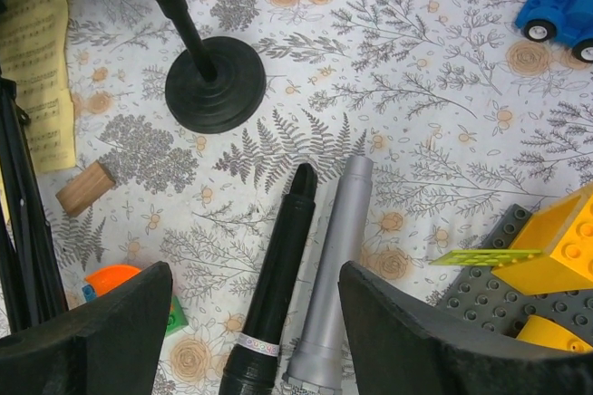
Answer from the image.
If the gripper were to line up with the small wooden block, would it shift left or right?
Left.
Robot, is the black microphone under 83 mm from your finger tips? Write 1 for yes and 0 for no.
0
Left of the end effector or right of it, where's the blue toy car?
Right.
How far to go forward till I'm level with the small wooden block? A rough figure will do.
Roughly 213 mm.
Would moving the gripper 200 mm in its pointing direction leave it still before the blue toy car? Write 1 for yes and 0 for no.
1
